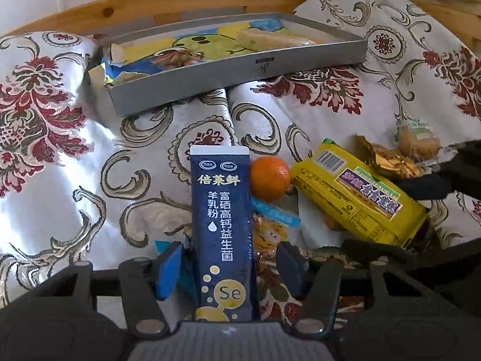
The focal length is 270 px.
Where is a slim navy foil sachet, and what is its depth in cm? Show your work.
Location: (223, 231)
Opposite edges: (191, 235), (252, 232)
Apparent size = √((252 − 191)² + (235 − 232)²) = 61 px
Real size ≈ 3.6 cm
Depth = focal length × real size ÷ apparent size = 270 × 3.6 ÷ 61 = 15.9 cm
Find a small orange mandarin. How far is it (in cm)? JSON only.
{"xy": [269, 178], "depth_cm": 19.4}
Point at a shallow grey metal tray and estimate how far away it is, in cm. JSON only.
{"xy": [228, 72], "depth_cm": 27.6}
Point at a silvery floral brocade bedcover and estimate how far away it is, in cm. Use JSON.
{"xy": [26, 183], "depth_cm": 17.6}
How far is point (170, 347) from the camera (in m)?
0.051
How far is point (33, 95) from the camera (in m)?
0.224
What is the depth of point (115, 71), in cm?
32.5
